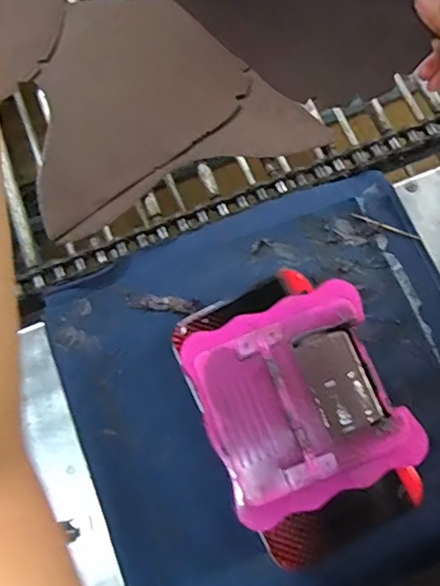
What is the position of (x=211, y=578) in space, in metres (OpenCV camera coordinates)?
(-0.006, 0.200, 0.402)

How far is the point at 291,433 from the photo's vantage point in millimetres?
297

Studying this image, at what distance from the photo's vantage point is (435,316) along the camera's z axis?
1.438 ft

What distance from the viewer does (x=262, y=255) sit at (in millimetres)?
452

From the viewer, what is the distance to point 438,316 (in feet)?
1.437

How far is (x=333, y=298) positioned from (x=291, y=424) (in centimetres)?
7.4

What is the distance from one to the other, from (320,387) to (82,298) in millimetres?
224

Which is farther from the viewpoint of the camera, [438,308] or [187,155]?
[187,155]

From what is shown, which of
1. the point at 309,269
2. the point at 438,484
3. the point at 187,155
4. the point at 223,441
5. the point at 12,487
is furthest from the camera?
the point at 187,155

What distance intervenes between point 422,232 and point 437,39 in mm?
162

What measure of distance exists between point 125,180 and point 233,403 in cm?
27.3

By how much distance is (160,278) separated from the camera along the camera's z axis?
45.2cm

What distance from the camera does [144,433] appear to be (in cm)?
42.6

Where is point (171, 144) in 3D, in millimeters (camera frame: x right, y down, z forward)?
(-46, -140, 515)

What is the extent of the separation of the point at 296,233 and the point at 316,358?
17.4cm

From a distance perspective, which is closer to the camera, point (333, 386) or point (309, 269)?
point (333, 386)

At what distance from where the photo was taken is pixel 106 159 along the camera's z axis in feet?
1.672

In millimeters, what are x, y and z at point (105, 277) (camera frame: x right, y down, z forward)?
(-93, -13, 453)

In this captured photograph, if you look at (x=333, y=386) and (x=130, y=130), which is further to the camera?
(x=130, y=130)

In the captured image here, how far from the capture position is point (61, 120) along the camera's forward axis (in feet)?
1.700

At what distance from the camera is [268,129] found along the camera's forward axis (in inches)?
19.67

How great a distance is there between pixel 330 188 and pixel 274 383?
23.2 cm

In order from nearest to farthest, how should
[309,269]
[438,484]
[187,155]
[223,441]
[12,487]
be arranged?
1. [12,487]
2. [223,441]
3. [438,484]
4. [309,269]
5. [187,155]
